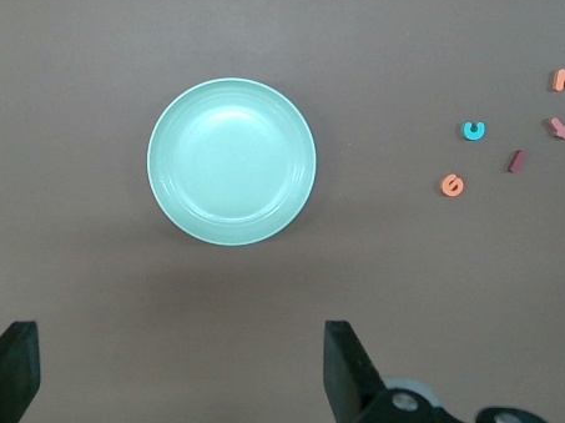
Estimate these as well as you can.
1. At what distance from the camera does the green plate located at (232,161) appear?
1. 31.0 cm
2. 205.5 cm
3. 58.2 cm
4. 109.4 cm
3.
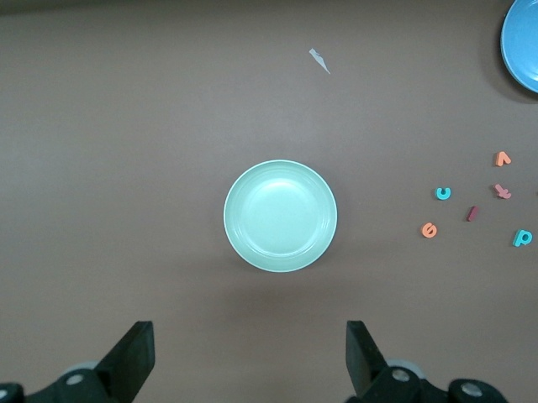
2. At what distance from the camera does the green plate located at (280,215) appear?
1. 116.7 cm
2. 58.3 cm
2.
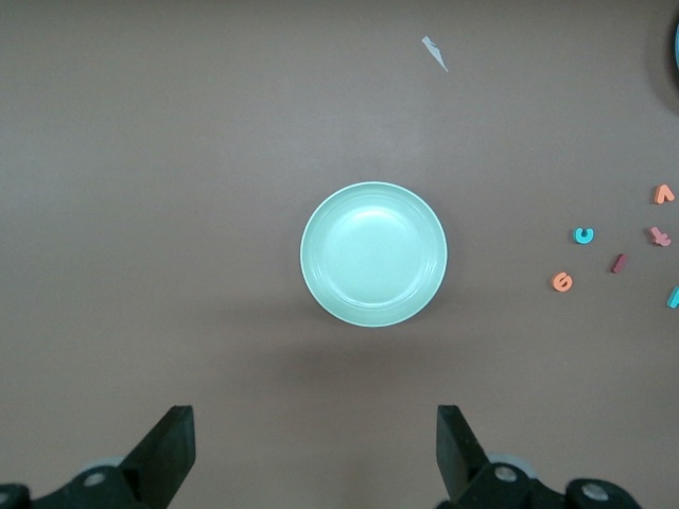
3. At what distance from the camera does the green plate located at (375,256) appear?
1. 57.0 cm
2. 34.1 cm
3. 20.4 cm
1.
